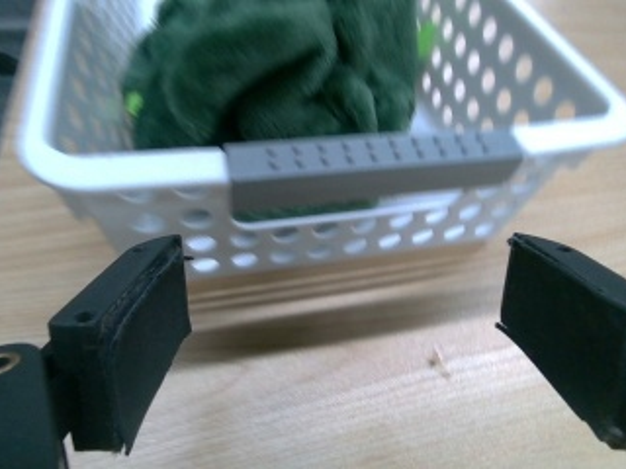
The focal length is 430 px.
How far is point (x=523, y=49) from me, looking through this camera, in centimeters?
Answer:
16.7
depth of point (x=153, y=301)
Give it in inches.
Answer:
3.1
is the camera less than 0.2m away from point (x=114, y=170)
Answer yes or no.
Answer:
Yes
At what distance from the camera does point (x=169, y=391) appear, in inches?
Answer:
5.7
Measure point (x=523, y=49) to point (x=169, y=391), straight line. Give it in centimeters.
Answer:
18.3
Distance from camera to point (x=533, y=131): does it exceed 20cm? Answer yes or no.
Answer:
No
